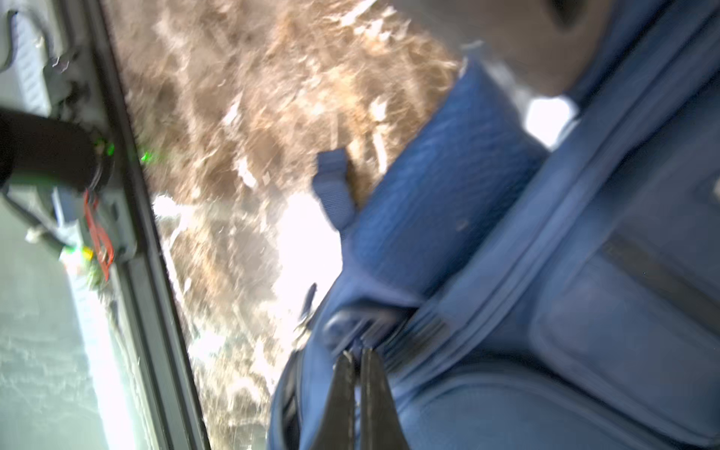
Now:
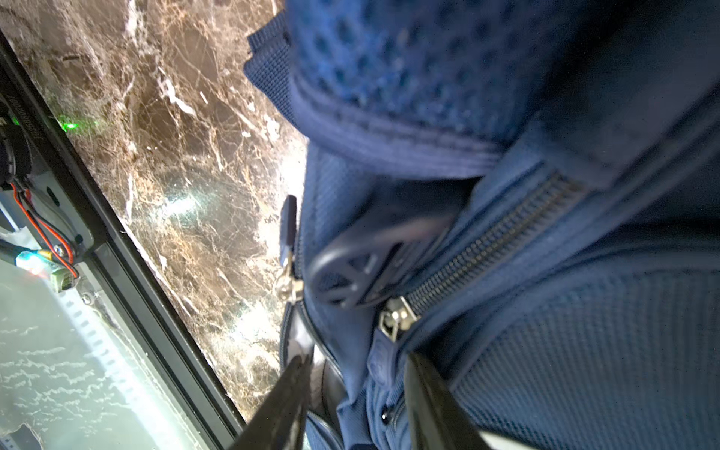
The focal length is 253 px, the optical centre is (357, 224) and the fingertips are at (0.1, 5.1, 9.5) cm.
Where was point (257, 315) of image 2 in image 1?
[255, 351]
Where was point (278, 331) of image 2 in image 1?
[271, 370]
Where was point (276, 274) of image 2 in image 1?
[285, 323]
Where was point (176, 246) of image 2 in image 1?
[202, 277]
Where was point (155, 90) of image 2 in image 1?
[229, 163]
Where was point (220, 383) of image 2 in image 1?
[200, 406]
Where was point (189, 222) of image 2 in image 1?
[221, 262]
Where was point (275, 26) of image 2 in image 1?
[337, 160]
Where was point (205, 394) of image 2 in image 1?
[181, 413]
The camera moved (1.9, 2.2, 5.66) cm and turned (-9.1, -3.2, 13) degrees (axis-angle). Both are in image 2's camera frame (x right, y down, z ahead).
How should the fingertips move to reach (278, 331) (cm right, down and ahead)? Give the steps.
Same point in image 1: (271, 370)
Lens distortion: small, but non-square pixels can throw off triangulation
Depth by eye ≈ 19.2 cm
Right of the camera ≈ -6.0 cm
Down from the camera ≈ 7.6 cm
Offset = (right, down, depth) − fingertips = (-6.0, 7.6, 19.2) − (0.1, 5.1, 9.5) = (-6.1, 2.5, 9.7) cm
Would the fingertips close on that exact spot? no
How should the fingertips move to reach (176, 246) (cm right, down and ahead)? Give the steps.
Same point in image 1: (202, 277)
Lens distortion: small
With the camera's turn undone = (202, 277) rotated by (9.1, 3.2, -13) degrees = (235, 265)
Disparity in x = 235 − 176 = 59 px
Pixels from centre = 235 − 357 = -122 px
Depth = (focal length × move right − pixels from centre × move ahead) / disparity = (253 × 1.9 − (-122) × 5.66) / 59 = (480.7 − (-690.52)) / 59 = 1171.22 / 59 = 19.9 cm
Right of the camera = (x − centre x) × depth / focal length = (176 − 357) × 19.9 / 253 = -14.2 cm
Down from the camera = (y − centre y) × depth / focal length = (246 − 224) × 19.9 / 253 = 1.7 cm
Offset = (right, down, depth) − fingertips = (-14.2, 1.7, 19.9) − (0.1, 5.1, 9.5) = (-14.3, -3.4, 10.4) cm
Would the fingertips close on that exact spot? no
